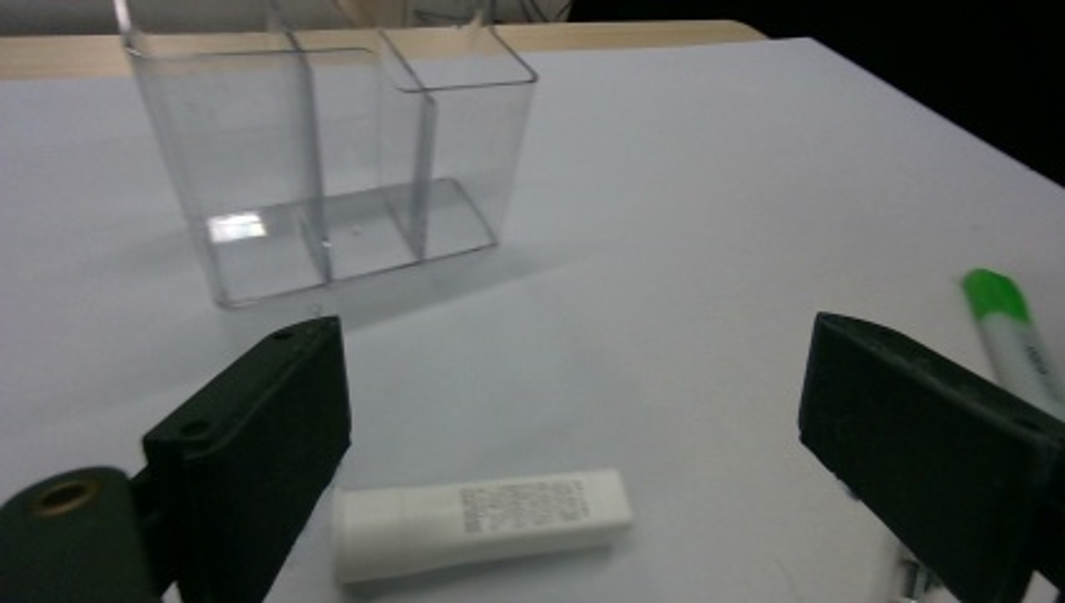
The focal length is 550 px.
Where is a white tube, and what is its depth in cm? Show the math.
Position in the image: (486, 521)
Edge pixels: (332, 542), (632, 518)
Size in pixels = √((632 - 332)² + (542 - 518)²) = 301 px
Real size ≈ 8.7 cm
Distance from the camera = focal length × real size / size in pixels = 550 × 8.7 / 301 = 15.9 cm
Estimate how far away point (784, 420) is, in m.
0.231
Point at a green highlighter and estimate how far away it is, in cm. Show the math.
Position in the image: (1013, 332)
Edge pixels: (987, 356), (1038, 335)
Size in pixels = √((1038 - 987)² + (356 - 335)²) = 55 px
Real size ≈ 2.7 cm
Distance from the camera = focal length × real size / size in pixels = 550 × 2.7 / 55 = 27.0 cm
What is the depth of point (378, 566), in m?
0.146
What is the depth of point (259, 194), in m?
0.190
